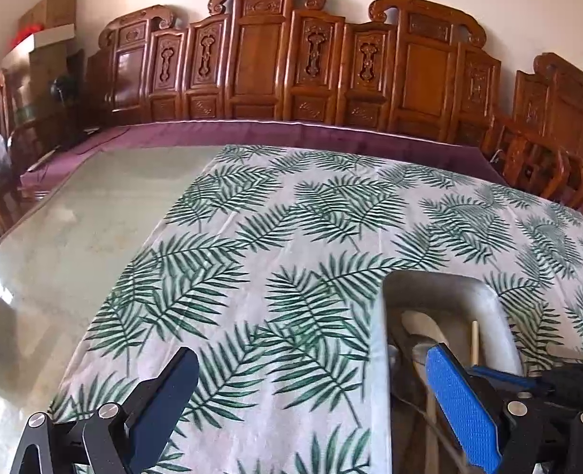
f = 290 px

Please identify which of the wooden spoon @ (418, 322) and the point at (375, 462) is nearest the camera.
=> point at (375, 462)
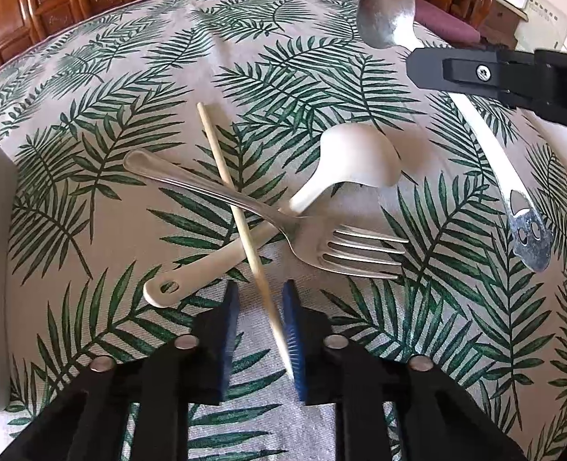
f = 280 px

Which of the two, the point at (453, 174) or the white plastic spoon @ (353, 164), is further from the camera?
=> point at (453, 174)
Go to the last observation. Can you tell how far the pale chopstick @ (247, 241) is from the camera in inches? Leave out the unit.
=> 5.5
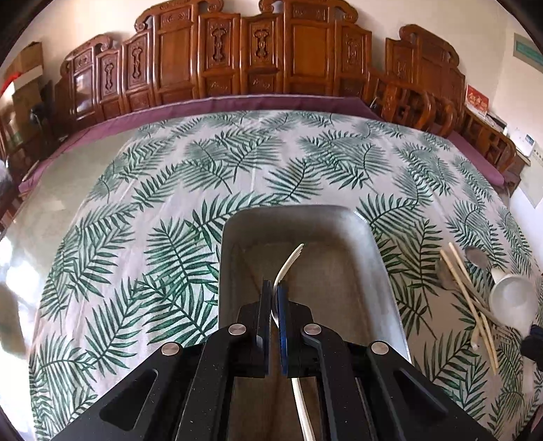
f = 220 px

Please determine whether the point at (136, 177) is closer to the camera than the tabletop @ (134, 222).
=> No
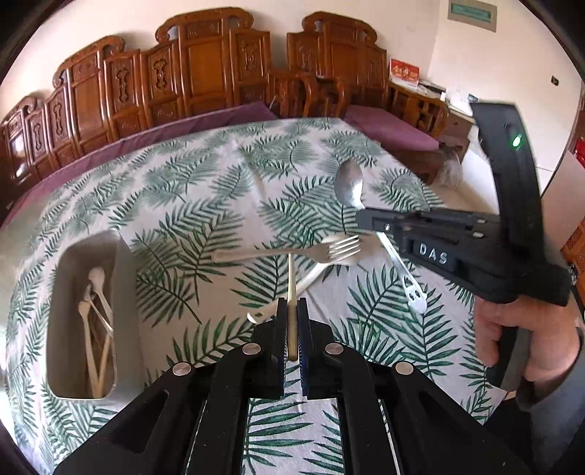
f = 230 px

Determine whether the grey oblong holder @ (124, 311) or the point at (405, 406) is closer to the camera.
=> point at (405, 406)
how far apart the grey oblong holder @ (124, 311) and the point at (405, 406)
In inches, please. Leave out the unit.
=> 9.8
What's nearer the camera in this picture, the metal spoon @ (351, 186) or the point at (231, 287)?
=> metal spoon @ (351, 186)
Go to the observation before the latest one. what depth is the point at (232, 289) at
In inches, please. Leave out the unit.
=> 6.6
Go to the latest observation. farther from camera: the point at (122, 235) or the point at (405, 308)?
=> point at (122, 235)
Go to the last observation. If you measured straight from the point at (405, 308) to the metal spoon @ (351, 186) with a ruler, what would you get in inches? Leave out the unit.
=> 6.2
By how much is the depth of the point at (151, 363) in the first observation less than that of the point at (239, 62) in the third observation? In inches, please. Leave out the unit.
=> 25.7
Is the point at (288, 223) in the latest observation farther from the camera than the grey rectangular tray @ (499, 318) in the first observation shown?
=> Yes
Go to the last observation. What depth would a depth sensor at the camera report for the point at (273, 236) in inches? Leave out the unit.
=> 11.8
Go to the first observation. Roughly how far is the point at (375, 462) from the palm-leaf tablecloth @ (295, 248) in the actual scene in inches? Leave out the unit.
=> 9.9
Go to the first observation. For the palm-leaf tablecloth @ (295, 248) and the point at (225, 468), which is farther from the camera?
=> palm-leaf tablecloth @ (295, 248)
